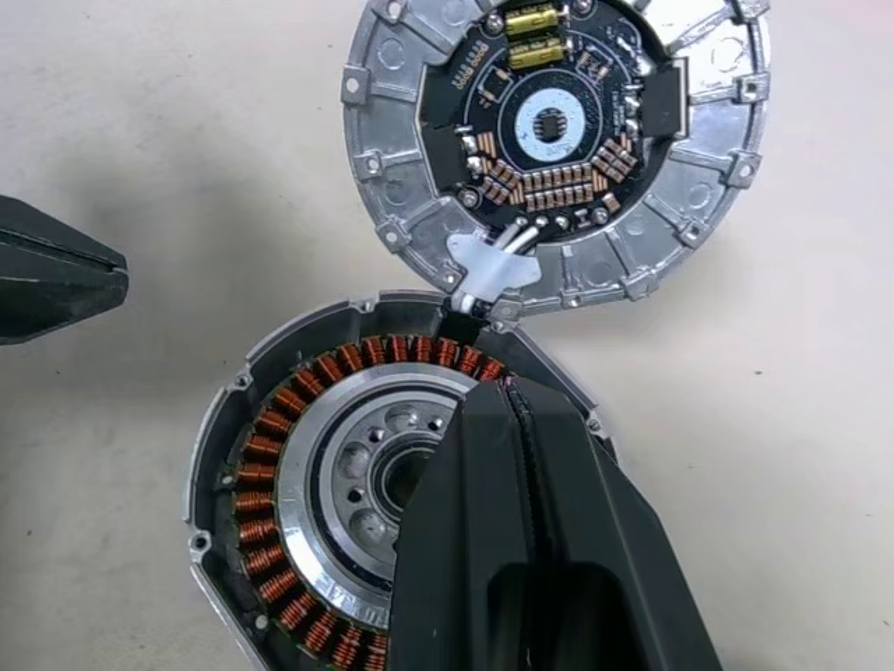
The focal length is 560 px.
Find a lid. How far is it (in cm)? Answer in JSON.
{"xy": [548, 153], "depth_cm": 13.0}
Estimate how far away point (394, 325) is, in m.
0.144
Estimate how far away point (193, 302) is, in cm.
16.1
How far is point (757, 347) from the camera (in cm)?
19.2
